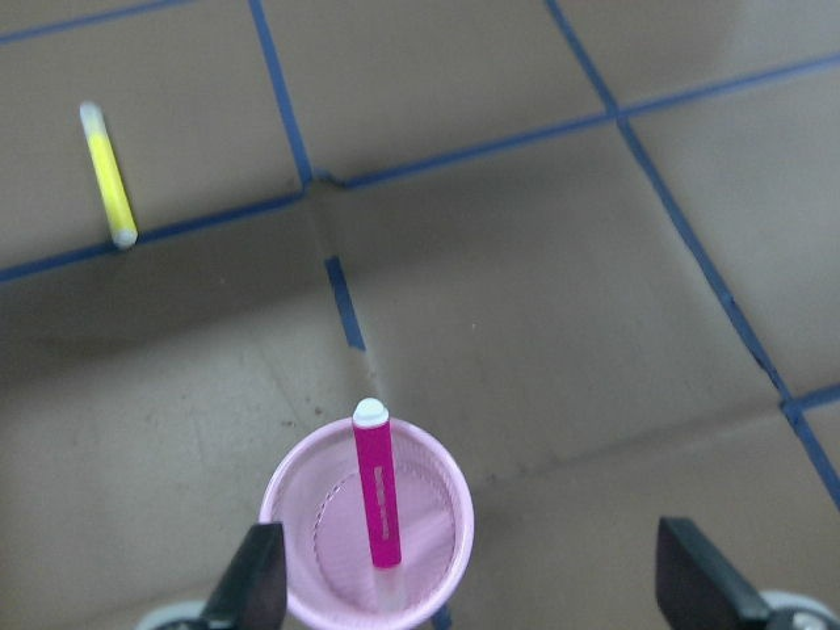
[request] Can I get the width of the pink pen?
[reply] 0.6 inches
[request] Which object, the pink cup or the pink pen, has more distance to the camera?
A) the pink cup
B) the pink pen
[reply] A)
